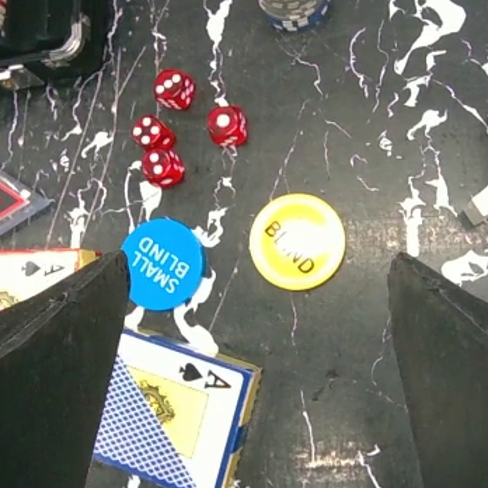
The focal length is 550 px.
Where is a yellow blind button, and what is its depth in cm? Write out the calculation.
Location: (296, 241)
Edge pixels: (248, 242), (345, 242)
Size in pixels = 345 - 248 = 97 px
Actual size ≈ 5.1 cm
Distance = focal length · actual size / size in pixels = 550 · 5.1 / 97 = 28.9 cm
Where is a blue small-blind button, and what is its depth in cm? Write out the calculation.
Location: (161, 262)
Edge pixels: (159, 217), (172, 310)
Size in pixels = √((172 - 159)² + (310 - 217)²) = 94 px
Actual size ≈ 5.2 cm
Distance = focal length · actual size / size in pixels = 550 · 5.2 / 94 = 30.4 cm
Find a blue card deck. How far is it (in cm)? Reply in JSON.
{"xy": [178, 414], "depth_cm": 26.8}
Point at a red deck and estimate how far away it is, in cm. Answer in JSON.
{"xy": [0, 283], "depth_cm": 30.4}
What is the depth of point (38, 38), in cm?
30.5
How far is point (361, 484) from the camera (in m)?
0.26
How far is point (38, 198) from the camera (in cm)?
33.0
